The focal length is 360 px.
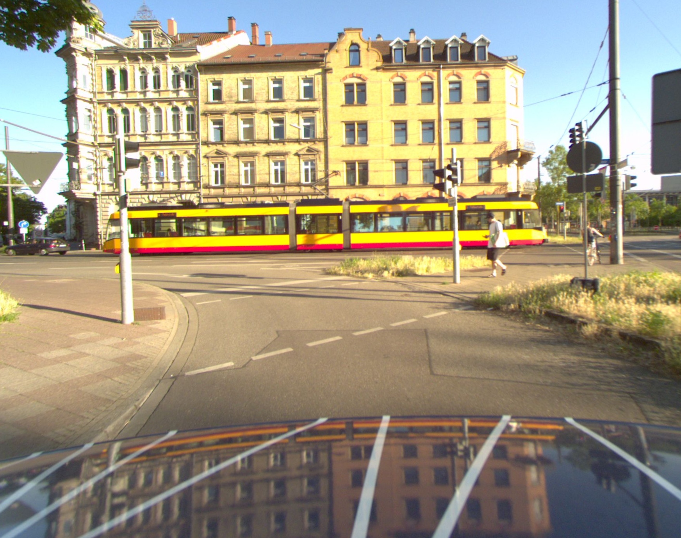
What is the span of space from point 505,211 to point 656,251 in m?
9.06

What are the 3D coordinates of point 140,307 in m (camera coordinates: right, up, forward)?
(-4.29, -0.80, 8.58)

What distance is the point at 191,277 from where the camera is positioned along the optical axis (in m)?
13.7

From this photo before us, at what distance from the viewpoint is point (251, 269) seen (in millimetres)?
15642

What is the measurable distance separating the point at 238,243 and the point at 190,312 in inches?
625

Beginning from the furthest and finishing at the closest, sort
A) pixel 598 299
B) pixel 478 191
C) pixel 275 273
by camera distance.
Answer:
pixel 478 191 → pixel 275 273 → pixel 598 299

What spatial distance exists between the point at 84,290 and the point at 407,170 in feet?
78.5

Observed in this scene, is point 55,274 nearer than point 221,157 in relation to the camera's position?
Yes

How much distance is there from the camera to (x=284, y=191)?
31.0 metres

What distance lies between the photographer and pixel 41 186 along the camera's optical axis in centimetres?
679

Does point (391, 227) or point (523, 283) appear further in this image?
point (391, 227)

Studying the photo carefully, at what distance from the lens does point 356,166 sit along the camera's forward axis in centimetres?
2970

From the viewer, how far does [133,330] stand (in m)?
6.84

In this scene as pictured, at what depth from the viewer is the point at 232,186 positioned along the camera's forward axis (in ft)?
103

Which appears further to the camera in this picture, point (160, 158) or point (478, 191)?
point (160, 158)

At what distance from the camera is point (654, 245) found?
19538mm

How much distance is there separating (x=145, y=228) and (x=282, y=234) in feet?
33.9

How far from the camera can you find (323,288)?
10.1 m

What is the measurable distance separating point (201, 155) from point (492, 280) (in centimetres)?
2908

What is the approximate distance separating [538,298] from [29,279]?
55.7ft

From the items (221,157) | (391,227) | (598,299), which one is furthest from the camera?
(221,157)

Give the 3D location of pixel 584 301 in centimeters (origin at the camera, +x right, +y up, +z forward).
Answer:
(406, -55, 547)

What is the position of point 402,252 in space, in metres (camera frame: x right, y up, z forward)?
(3.93, 0.99, 21.44)
